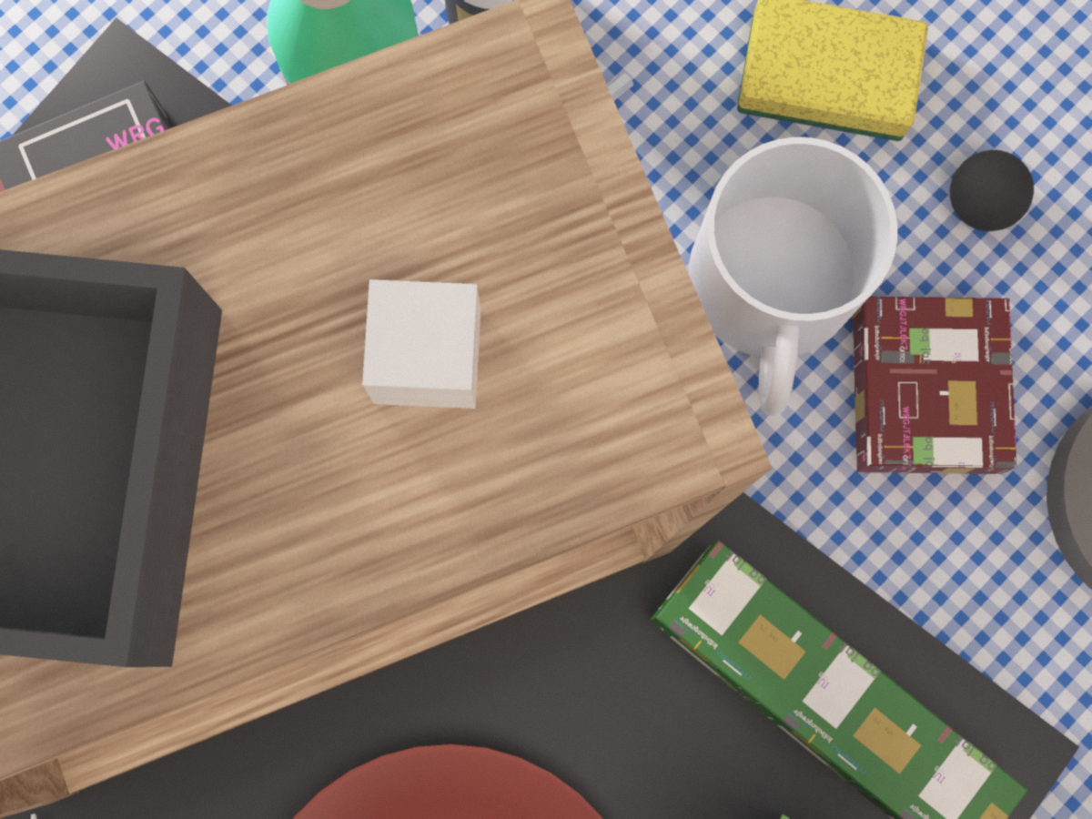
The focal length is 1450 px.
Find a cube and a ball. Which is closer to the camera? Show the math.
Cube: at (422, 344), depth ≈ 37.5 cm
Ball: at (991, 190), depth ≈ 69.5 cm
Compare the depths: 37.5 < 69.5
Closer to the camera: cube
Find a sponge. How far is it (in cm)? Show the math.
Position in the image: (833, 67)
Endpoints: (746, 52), (919, 82)
Size in pixels = √((919 - 746)² + (82 - 52)²) = 176 px
True size ≈ 8.7 cm
Depth = focal length · true size / size in pixels = 1450 · 8.7 / 176 = 71.7 cm
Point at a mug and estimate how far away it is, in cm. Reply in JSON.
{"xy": [791, 253], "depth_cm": 72.4}
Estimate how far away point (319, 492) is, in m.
0.396
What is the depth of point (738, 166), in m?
0.652
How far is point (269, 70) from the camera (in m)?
0.743
